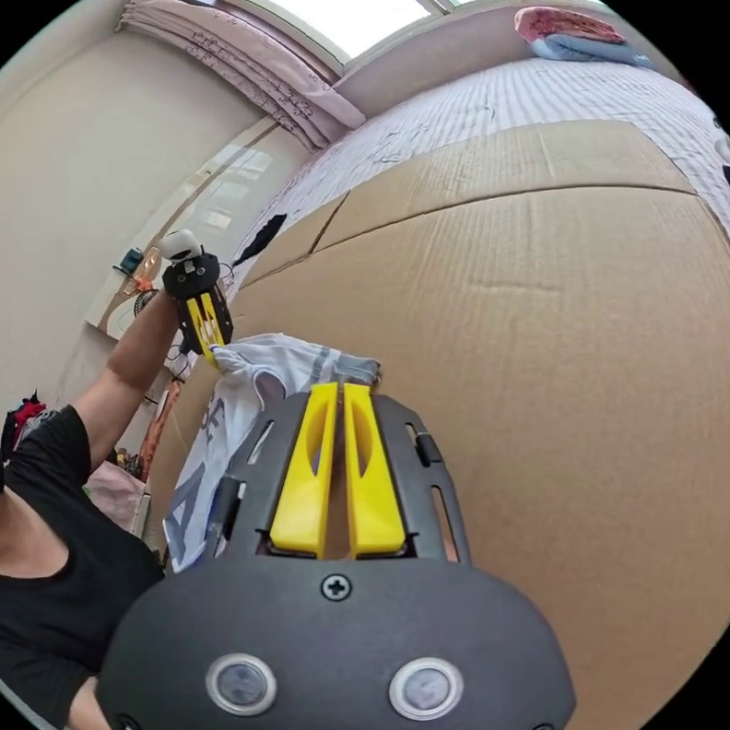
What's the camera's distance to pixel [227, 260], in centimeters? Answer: About 175.5 cm from the camera.
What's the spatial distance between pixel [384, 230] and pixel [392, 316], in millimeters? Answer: My estimate is 246 mm.
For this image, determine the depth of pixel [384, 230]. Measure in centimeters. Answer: Pixel [384, 230] sits about 48.5 cm away.
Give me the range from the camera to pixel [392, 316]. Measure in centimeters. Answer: Somewhere near 34.6 cm.
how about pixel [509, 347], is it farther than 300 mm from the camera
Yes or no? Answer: No
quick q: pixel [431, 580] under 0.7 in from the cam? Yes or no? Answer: No
